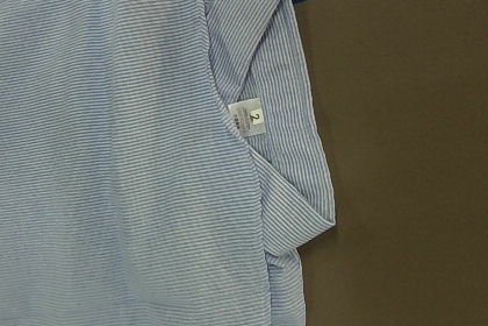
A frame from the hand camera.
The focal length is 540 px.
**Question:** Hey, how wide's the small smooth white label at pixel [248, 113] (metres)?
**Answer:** 0.022 meters.

